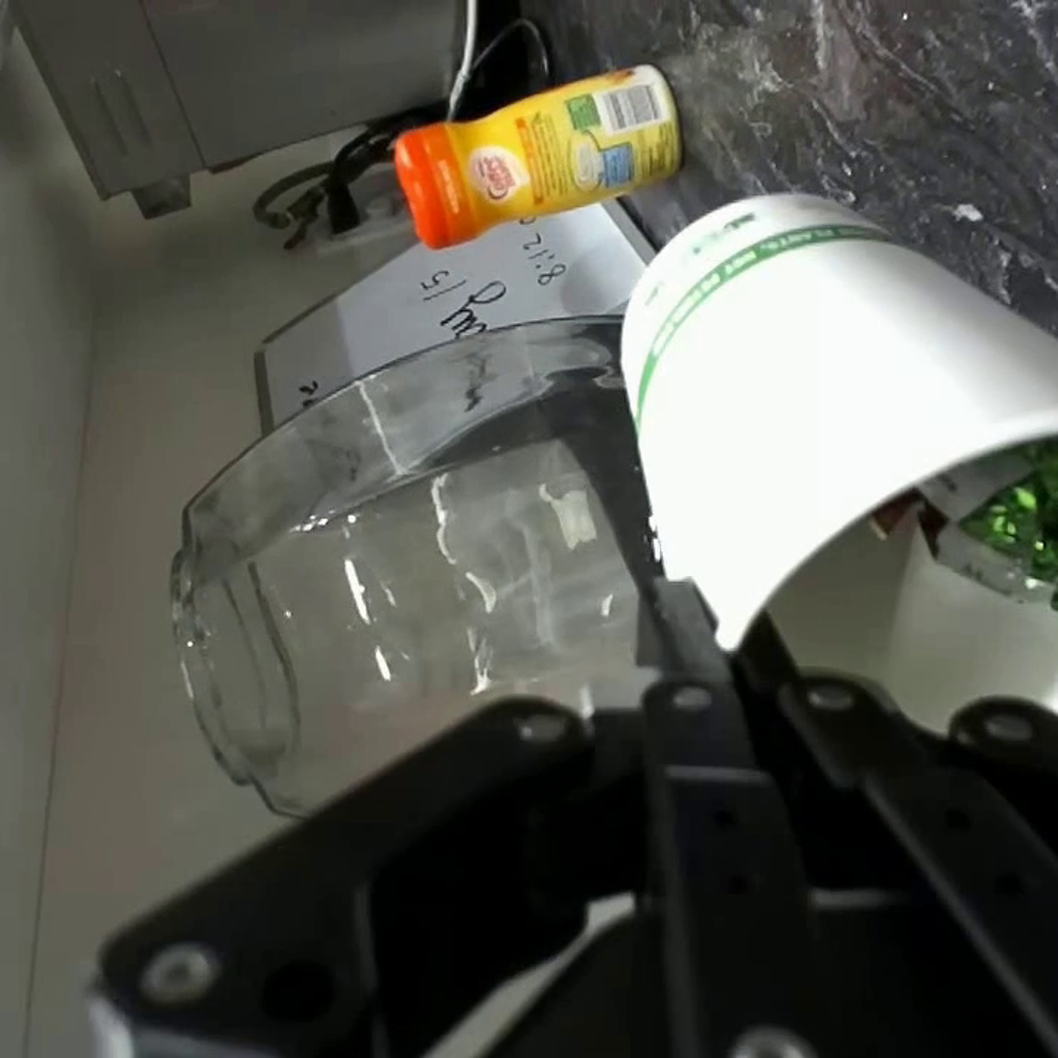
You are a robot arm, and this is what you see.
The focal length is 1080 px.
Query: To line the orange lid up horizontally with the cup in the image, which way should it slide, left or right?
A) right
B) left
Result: A) right
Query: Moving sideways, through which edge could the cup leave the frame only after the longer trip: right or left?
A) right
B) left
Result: B) left
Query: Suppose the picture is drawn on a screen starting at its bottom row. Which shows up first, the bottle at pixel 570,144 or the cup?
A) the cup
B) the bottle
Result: A) the cup
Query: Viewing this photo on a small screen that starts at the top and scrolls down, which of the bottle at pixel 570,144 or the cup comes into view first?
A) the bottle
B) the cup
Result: A) the bottle
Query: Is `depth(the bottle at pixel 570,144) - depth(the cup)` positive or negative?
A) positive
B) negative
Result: A) positive
